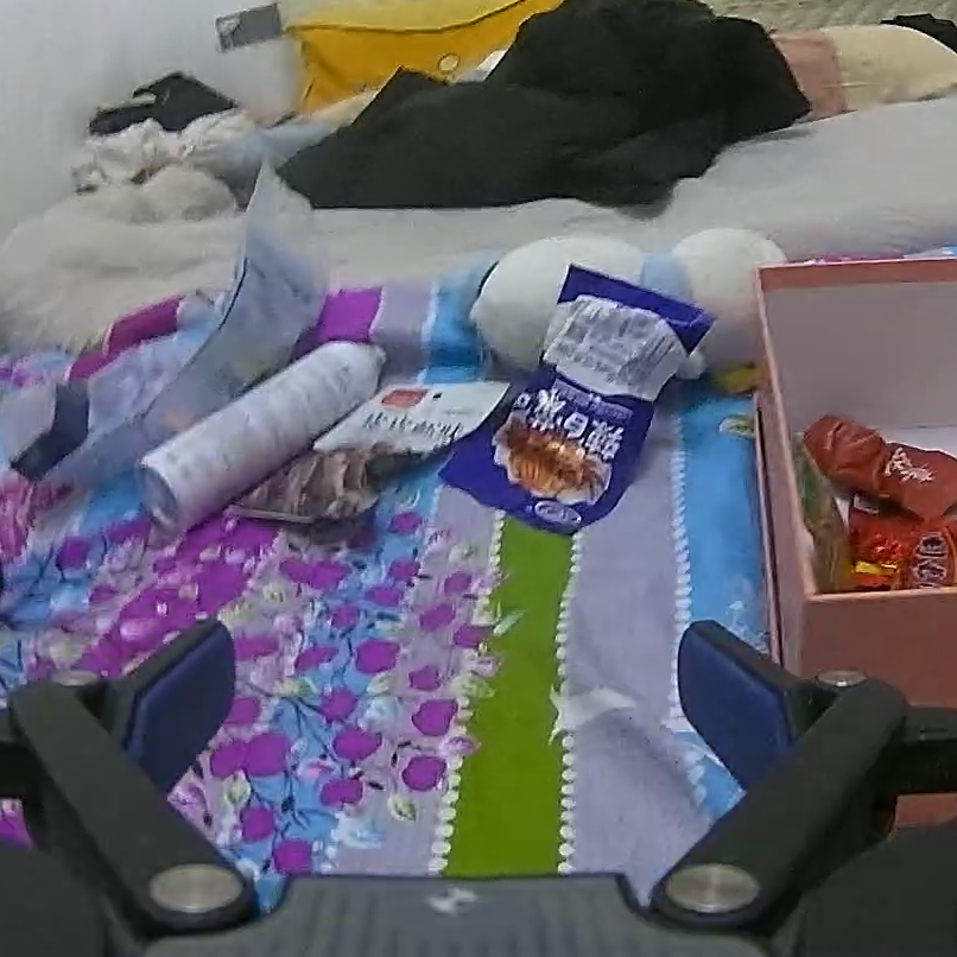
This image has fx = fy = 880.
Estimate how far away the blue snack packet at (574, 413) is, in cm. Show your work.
Physical size ≈ 16.8 cm
Edge pixels: (511, 513), (653, 291)
Size in pixels = √((653 − 511)² + (513 − 291)²) = 264 px
Depth = focal length × physical size / size in pixels = 880 × 16.8 / 264 = 56.0 cm
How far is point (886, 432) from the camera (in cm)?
52.3
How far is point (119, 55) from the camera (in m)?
2.063
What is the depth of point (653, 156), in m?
0.906
